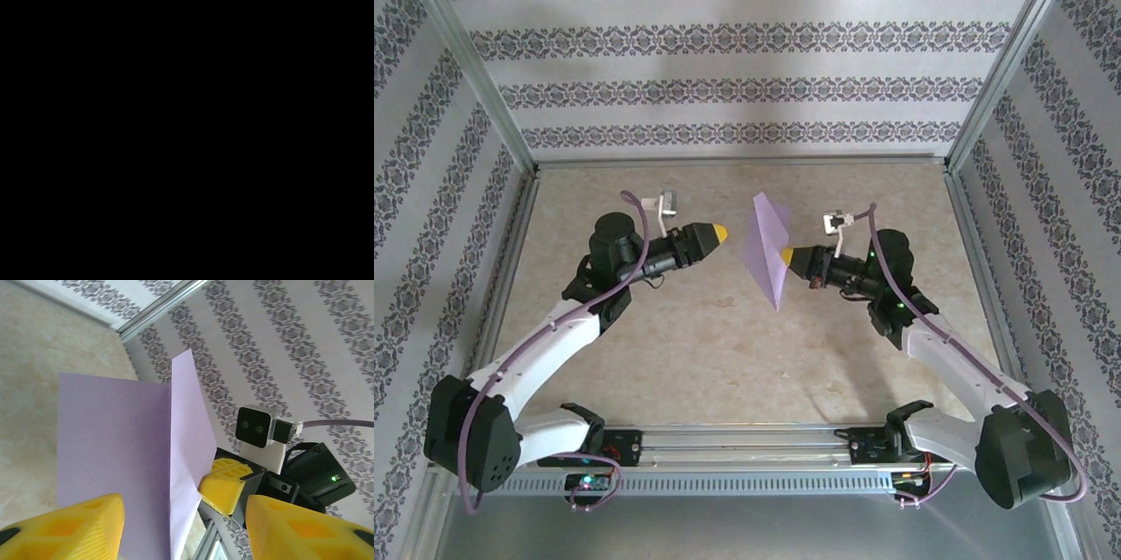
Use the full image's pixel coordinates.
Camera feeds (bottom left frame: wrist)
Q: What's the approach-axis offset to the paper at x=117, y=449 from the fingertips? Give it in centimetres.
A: 8.4 centimetres
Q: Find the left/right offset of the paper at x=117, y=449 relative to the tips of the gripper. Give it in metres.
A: left 0.053 metres
